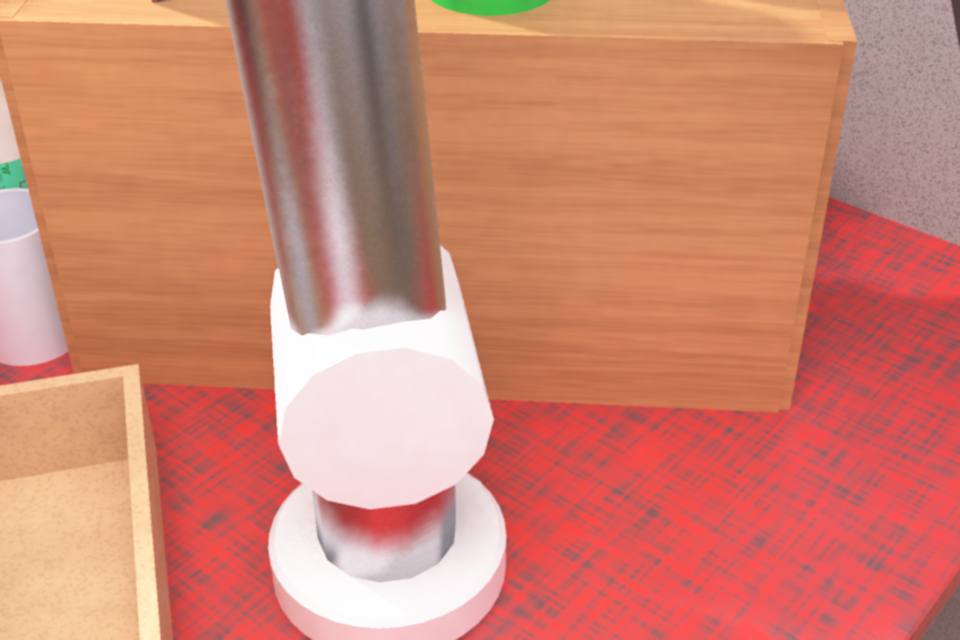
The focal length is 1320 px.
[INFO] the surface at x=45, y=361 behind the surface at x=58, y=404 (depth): 13.0 cm
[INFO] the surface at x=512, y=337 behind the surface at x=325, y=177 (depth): 31.4 cm
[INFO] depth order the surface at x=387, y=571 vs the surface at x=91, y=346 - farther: the surface at x=91, y=346
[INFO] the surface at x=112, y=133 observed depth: 84.0 cm
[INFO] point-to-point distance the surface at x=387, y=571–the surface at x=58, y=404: 25.6 cm
